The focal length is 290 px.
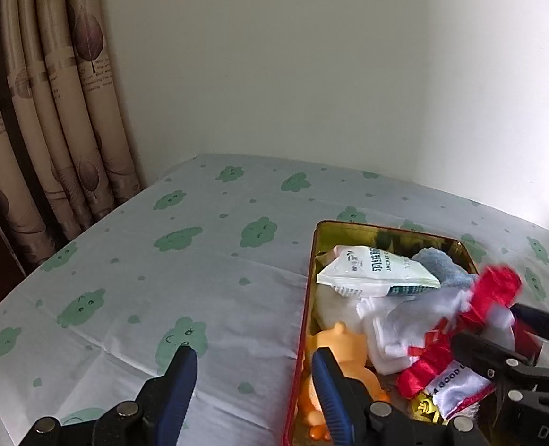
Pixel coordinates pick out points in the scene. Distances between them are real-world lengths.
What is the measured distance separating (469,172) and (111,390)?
602mm

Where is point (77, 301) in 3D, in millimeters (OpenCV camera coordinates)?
(-220, 80, 261)

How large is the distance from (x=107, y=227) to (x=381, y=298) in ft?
1.283

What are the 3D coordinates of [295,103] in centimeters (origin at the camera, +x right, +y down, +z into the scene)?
(4.3, -22.9, 52.0)

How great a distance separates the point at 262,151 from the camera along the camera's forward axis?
0.602 m

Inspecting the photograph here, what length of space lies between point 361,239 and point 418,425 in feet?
0.841

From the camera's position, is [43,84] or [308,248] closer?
[308,248]

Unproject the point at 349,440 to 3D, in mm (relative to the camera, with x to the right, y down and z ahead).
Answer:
(21, 56, 59)

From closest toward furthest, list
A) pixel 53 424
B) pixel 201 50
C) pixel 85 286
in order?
1. pixel 53 424
2. pixel 85 286
3. pixel 201 50

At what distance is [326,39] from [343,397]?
1.715 feet

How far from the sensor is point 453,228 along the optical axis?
39.1 centimetres

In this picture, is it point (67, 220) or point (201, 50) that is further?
point (67, 220)

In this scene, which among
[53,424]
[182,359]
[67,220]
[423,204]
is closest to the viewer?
[53,424]

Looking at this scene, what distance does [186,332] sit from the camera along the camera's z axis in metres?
0.237

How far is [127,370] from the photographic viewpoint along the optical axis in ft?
0.641

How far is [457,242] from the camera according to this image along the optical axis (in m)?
0.284

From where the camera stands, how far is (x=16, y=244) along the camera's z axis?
48.3 cm

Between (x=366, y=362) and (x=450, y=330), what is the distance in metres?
0.067

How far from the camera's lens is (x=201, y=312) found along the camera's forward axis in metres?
0.260

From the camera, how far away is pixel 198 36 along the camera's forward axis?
50.6 cm

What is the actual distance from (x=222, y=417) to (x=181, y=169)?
0.495 metres

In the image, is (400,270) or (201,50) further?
(201,50)

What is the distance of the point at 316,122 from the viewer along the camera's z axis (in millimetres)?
525
